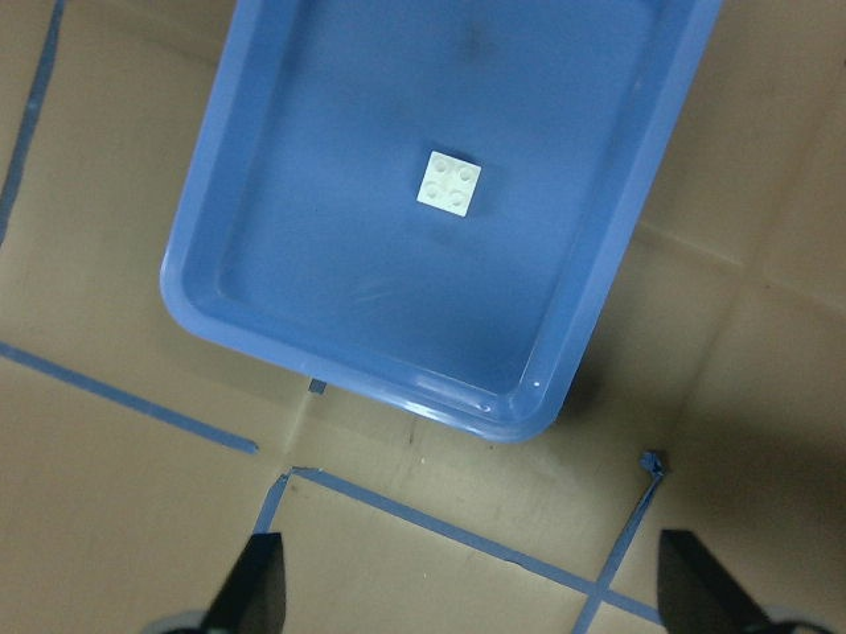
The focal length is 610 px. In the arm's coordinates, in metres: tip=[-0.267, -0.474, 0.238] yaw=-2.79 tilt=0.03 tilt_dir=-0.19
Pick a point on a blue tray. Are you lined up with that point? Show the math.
Blue tray: at (309, 263)
Going straight down, the gripper lands at: (456, 366)
Error right in the image ≈ -0.097 m
Error up in the image ≈ 0.072 m
Image right, in the arm's axes = (cos(yaw), sin(yaw)) = (cos(-2.79), sin(-2.79)) = (-0.939, -0.344)
Image up, in the arm's axes = (-sin(yaw), cos(yaw)) = (0.344, -0.939)
Move = error right × image right + error up × image up = -0.097 × (-0.939, -0.344) + 0.072 × (0.344, -0.939) = (0.116, -0.034) m
New position = tip + move = (-0.267, -0.474) + (0.116, -0.034) = (-0.151, -0.508) m
Length of the move = √(0.116² + (-0.034)²) = 0.121 m
Lined up (within 0.02 m)? 0.121 ≥ 0.02, so no
